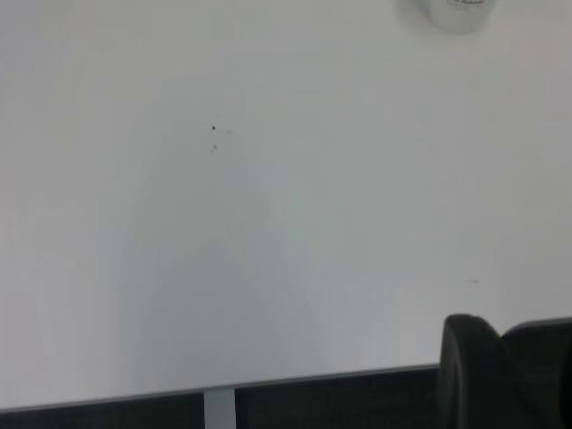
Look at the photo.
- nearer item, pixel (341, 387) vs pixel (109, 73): pixel (109, 73)
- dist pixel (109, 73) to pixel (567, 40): 0.457 meters
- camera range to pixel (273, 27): 0.628 meters
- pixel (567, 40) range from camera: 0.610 meters
